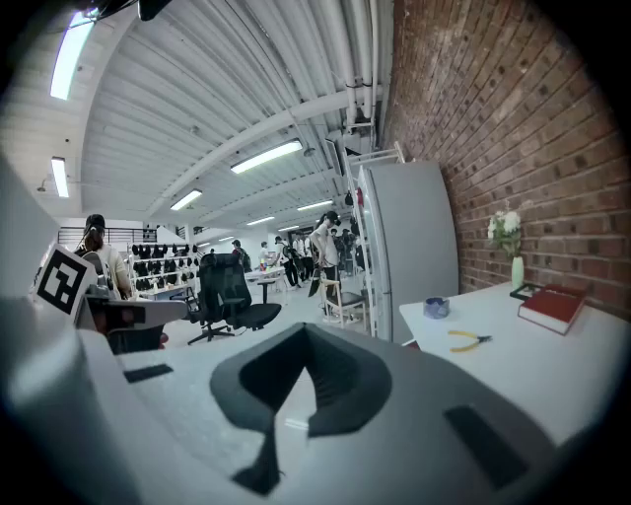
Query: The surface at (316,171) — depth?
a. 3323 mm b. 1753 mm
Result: a
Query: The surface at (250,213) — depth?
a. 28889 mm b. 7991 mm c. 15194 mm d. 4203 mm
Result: d
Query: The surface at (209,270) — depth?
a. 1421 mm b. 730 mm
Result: a
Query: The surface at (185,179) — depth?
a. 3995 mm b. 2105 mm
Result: b
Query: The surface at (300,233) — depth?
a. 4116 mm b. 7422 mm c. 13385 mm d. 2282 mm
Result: a
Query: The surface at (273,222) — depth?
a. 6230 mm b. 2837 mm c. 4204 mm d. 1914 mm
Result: c
